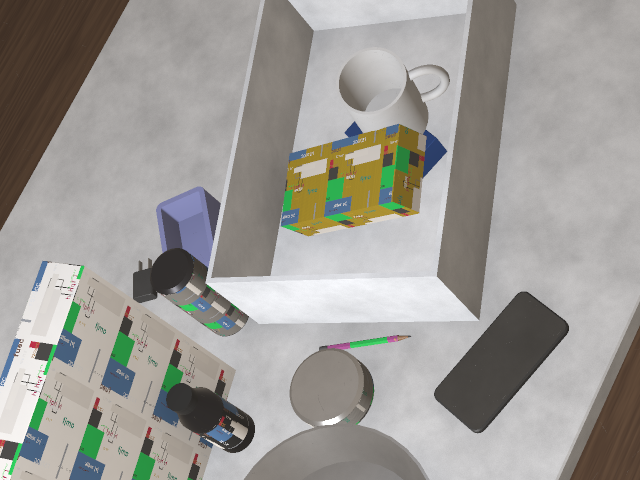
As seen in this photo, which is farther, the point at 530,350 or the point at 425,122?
the point at 425,122

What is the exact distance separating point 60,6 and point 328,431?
2.078 m

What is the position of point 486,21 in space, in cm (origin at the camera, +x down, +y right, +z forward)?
(-23.2, 17.7, 155.1)

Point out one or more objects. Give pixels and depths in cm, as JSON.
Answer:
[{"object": "bottle", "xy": [211, 417], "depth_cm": 149.0}, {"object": "pencil", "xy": [366, 342], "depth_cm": 153.9}]

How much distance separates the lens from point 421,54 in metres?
1.667

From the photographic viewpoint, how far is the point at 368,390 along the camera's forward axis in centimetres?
150.1

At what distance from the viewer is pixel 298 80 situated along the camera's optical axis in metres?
1.711

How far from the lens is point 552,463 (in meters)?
1.402

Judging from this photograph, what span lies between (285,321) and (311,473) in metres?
0.178

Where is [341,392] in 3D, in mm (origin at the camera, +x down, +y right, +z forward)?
(156, 22, 1494)

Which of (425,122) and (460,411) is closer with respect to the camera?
(460,411)

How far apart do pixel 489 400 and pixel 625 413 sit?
0.965 metres

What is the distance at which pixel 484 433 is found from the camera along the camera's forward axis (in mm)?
1445

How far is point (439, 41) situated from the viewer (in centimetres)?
166.3

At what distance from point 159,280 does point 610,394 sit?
108.0cm

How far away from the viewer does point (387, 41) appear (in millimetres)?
1696

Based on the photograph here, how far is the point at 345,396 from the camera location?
1.490 metres
